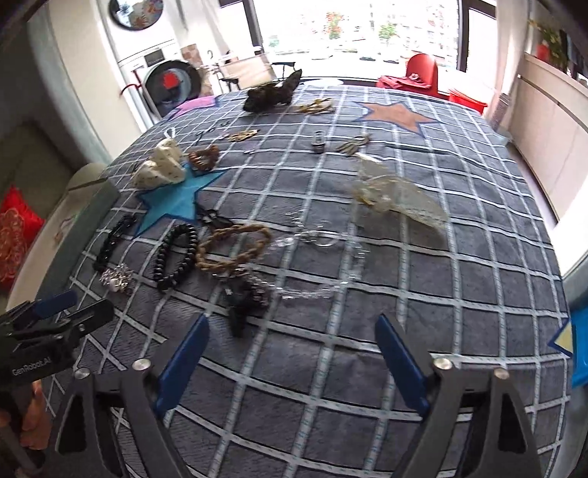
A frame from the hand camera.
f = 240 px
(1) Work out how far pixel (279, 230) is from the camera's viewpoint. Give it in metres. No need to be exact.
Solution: 0.19 metres.
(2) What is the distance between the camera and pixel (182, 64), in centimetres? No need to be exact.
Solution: 128 centimetres.
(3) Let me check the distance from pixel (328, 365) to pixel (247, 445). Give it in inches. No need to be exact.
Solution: 3 inches.
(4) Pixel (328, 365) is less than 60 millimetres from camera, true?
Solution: No.
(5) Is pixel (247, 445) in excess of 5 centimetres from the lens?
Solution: Yes.
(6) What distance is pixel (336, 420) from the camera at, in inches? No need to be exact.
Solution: 4 inches.
